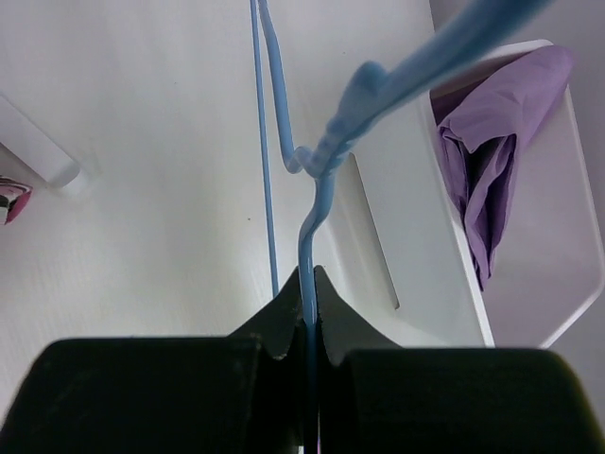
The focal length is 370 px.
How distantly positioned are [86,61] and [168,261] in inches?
8.32

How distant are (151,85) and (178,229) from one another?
153mm

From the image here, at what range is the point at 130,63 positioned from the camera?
374mm

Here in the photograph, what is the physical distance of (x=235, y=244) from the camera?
422 mm

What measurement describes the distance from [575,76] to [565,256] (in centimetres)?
25.1

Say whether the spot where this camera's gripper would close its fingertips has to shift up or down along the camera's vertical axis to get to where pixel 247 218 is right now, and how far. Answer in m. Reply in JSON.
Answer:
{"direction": "up", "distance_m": 0.030}

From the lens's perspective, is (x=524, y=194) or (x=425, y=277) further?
(x=524, y=194)

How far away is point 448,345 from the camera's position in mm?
448

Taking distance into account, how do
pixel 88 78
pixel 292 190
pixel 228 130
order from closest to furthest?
1. pixel 88 78
2. pixel 228 130
3. pixel 292 190

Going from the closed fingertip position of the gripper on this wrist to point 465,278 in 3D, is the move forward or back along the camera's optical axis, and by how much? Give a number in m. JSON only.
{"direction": "forward", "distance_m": 0.222}

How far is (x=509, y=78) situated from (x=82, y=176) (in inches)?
15.70

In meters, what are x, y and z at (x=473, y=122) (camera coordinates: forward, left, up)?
(0.290, -0.131, 0.083)

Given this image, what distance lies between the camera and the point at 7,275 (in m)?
0.319

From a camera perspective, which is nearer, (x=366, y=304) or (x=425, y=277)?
(x=425, y=277)

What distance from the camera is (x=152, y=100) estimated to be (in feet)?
1.257

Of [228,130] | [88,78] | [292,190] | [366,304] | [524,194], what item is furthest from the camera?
[524,194]

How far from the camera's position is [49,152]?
32.2cm

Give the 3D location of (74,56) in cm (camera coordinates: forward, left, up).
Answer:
(35.0, 22.3, 16.4)

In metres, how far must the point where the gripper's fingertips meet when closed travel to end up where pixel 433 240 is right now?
0.283

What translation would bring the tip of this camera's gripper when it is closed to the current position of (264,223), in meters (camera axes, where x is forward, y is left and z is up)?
(0.291, 0.052, 0.024)

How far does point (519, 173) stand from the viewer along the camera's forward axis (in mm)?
548

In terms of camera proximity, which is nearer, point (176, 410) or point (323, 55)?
point (176, 410)

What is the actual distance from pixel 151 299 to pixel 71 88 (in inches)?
8.57

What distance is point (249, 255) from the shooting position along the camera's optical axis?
0.429m

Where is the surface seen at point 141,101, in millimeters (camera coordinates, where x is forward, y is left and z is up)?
(378, 171, 130)

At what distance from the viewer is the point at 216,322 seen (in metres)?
0.408

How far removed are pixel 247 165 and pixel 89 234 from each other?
0.179 metres
